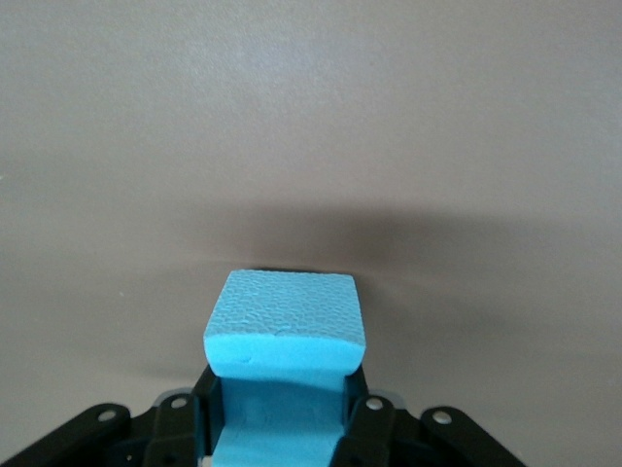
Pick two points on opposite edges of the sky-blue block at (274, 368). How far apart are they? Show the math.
True size ≈ 5.2 cm
Endpoints: (212, 368), (356, 368)
Size in pixels = 356 - 212 = 144 px
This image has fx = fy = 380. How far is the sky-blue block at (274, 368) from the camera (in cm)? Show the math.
Distance = focal length * true size / size in pixels = 380 * 5.2 / 144 = 13.7 cm
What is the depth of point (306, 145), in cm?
19.6
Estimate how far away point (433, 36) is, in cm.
18.1
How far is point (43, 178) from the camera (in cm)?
20.5
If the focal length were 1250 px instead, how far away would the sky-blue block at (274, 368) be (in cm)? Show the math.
Distance = focal length * true size / size in pixels = 1250 * 5.2 / 144 = 45.1 cm
